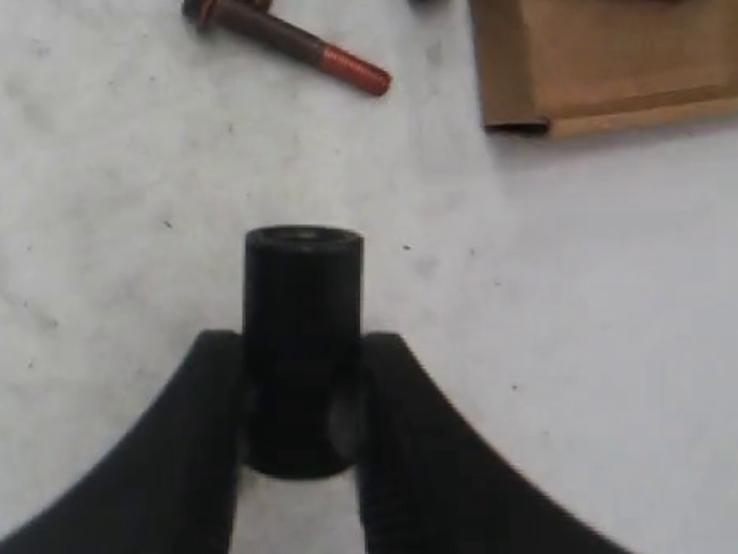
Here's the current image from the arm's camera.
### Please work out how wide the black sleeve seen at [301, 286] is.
16 millimetres

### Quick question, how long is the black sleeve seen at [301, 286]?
35 millimetres

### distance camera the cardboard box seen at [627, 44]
297 millimetres

